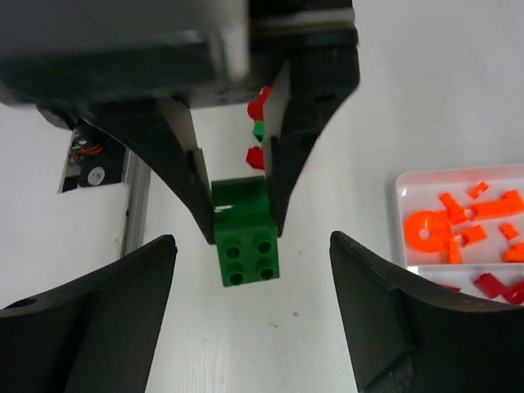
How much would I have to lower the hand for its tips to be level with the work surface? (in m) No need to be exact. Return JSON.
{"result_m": 0.25}
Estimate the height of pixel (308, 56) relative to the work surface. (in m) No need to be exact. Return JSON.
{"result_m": 0.31}
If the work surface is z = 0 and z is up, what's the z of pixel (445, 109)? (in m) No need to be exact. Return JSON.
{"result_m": 0.00}
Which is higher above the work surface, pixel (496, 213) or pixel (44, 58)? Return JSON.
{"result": "pixel (44, 58)"}
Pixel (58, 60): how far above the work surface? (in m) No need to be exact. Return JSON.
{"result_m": 0.36}
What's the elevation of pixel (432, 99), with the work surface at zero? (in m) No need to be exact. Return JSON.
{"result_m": 0.00}
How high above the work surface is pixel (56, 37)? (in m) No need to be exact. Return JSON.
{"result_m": 0.36}
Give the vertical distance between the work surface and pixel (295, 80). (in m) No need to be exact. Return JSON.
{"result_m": 0.31}
